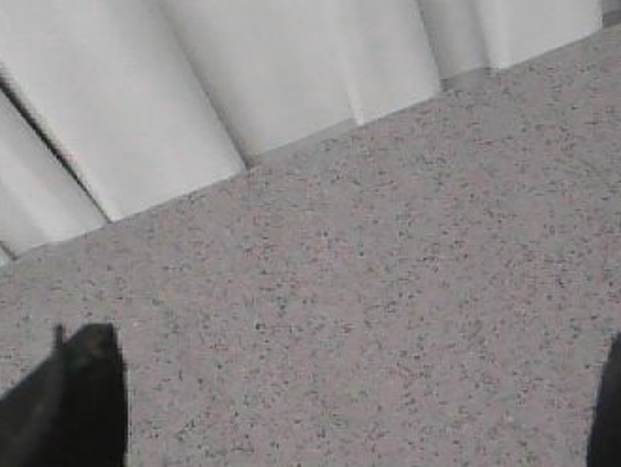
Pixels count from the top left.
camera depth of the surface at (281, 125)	0.70m
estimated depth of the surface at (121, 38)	0.57m
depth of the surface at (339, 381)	0.56m
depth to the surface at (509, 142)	0.64m
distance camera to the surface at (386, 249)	0.61m
